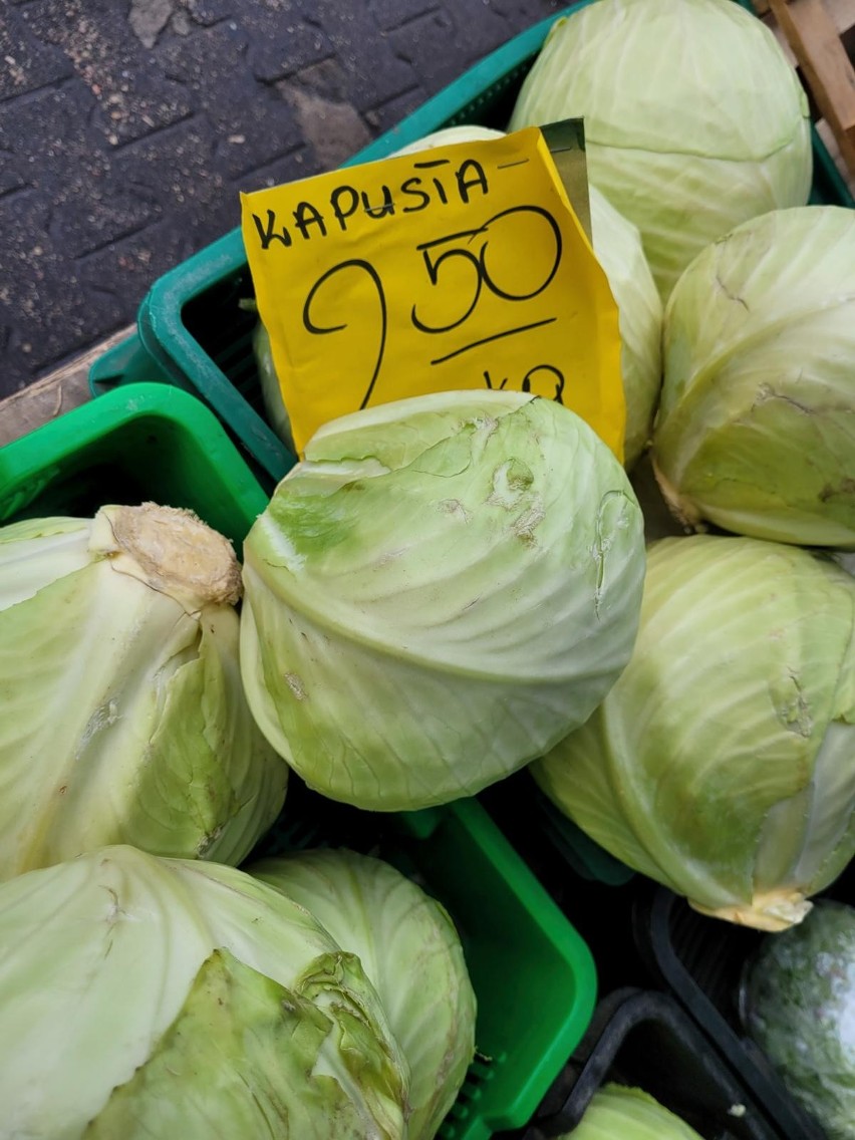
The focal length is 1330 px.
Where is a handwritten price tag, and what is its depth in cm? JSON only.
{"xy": [434, 284], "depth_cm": 71.5}
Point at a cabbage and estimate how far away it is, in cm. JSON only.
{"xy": [439, 596], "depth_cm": 58.5}
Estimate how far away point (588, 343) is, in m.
0.726
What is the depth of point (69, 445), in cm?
68.8
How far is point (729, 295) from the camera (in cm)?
74.5
